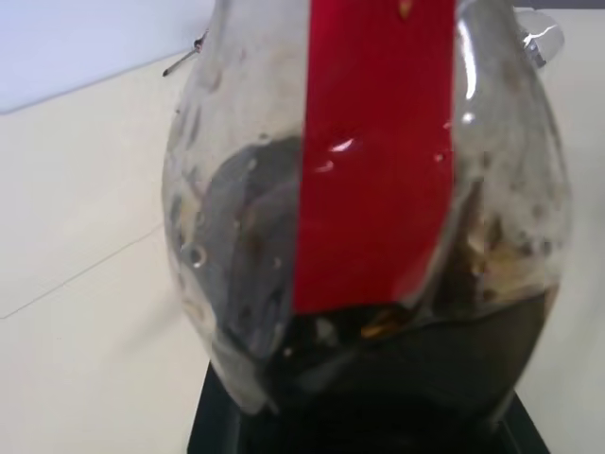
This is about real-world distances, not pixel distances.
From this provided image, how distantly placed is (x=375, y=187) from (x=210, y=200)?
6.1 cm

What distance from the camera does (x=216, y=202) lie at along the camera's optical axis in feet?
0.41

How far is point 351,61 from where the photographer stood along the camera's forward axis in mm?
100

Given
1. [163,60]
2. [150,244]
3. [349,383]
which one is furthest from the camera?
[163,60]

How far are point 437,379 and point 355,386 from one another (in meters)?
0.02

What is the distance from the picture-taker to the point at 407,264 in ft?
0.32

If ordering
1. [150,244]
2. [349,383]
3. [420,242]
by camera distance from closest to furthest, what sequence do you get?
[349,383]
[420,242]
[150,244]

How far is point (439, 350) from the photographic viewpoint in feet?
0.29

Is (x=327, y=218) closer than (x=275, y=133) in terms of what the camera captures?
Yes

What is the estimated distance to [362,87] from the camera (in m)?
0.10

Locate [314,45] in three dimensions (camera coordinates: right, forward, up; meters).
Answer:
(0.003, 0.099, 0.049)

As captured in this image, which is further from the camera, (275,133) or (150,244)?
(150,244)

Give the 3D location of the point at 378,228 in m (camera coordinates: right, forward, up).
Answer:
(0.020, 0.097, 0.000)

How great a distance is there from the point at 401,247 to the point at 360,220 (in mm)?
14

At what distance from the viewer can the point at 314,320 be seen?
3.62 inches

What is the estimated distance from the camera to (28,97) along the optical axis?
0.47 m

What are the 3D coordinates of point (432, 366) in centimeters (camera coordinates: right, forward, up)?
(2.9, 8.2, -3.1)

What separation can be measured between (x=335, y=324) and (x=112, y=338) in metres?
0.13

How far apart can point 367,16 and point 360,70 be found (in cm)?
1.6

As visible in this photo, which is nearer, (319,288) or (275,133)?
(319,288)

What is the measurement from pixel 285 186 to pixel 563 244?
0.303 ft

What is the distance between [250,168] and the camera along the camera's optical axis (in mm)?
124

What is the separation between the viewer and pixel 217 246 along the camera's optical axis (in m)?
0.12
